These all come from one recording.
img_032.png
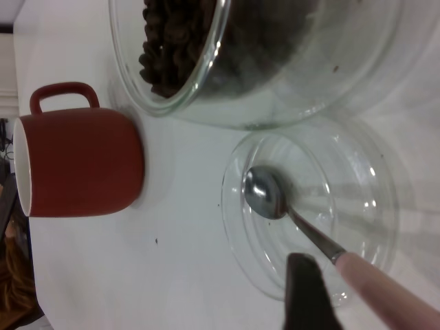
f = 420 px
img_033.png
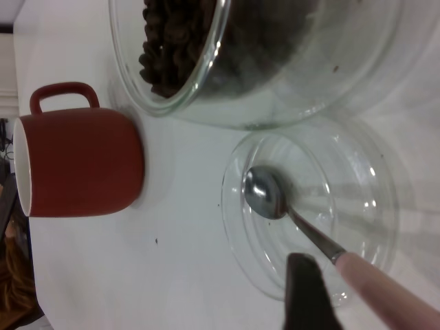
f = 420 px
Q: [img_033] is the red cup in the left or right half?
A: left
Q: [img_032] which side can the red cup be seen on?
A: left
